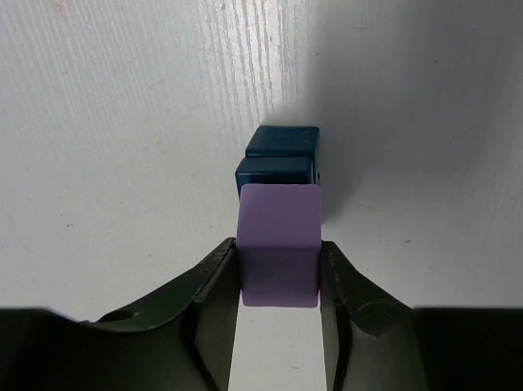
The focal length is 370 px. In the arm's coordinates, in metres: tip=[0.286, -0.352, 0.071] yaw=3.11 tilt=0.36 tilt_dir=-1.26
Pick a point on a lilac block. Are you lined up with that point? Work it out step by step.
Lilac block: pixel (279, 216)
Where the gripper would land: (280, 248)
Error right in the picture ≈ 0.000 m
Error up in the picture ≈ 0.017 m
Picture right, in the arm's axes = (cos(yaw), sin(yaw)) = (cos(3.11), sin(3.11)) = (-1.000, 0.032)
Picture up, in the arm's axes = (-sin(yaw), cos(yaw)) = (-0.032, -1.000)
Move = error right * picture right + error up * picture up = 0.000 * (-1.000, 0.032) + 0.017 * (-0.032, -1.000) = (-0.001, -0.017) m
Target = tip + move = (0.286, -0.352) + (-0.001, -0.017) = (0.285, -0.369) m
Length of the move = sqrt((-0.001)^2 + (-0.017)^2) = 0.017 m
Lined up (within 0.02 m)? 0.017 < 0.02, so yes
